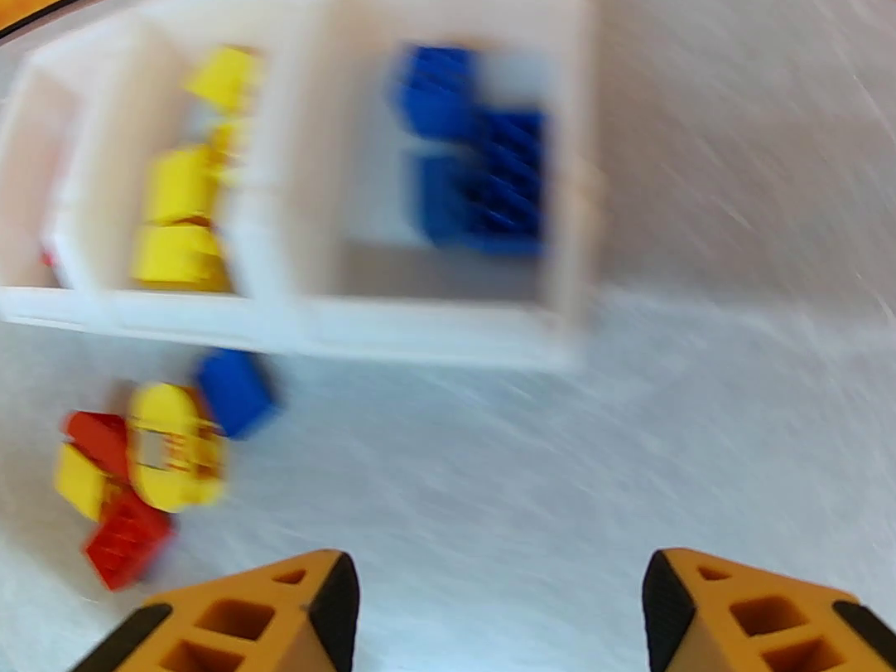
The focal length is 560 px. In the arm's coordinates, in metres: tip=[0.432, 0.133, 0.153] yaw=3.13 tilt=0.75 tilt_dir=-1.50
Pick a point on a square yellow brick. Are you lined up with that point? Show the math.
Square yellow brick: pixel (181, 190)
Going straight down, the gripper lands at: (518, 487)
Gap right in the image: about -0.165 m
Gap up in the image: about 0.135 m
Image right, in the arm's axes = (cos(yaw), sin(yaw)) = (cos(3.13), sin(3.13)) = (-1.000, 0.012)
Image up, in the arm's axes = (-sin(yaw), cos(yaw)) = (-0.012, -1.000)
Move = gap right * image right + gap up * image up = -0.165 * (-1.000, 0.012) + 0.135 * (-0.012, -1.000) = (0.163, -0.137) m
New position = tip + move = (0.432, 0.133) + (0.163, -0.137) = (0.595, -0.004) m
Distance to move = sqrt(0.163^2 + (-0.137)^2) = 0.213 m
Lined up (within 0.02 m)? 0.213 >= 0.02, so no
